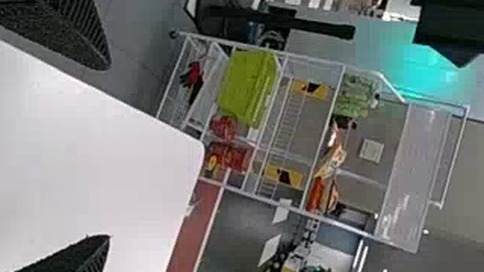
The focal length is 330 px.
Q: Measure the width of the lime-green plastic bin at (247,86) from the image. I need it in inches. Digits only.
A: 10.5
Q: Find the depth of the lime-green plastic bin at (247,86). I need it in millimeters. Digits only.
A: 1581
